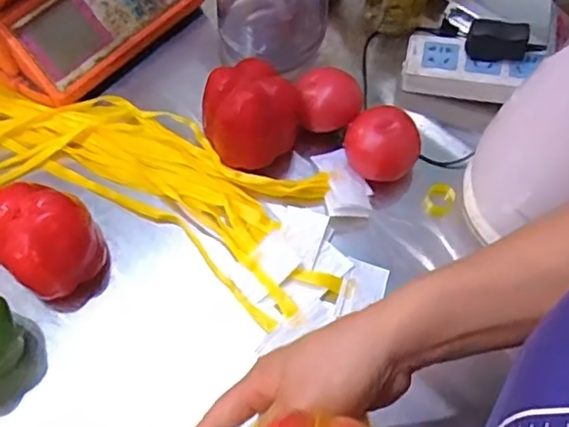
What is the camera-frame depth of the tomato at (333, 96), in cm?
56.8
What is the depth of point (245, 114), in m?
0.509
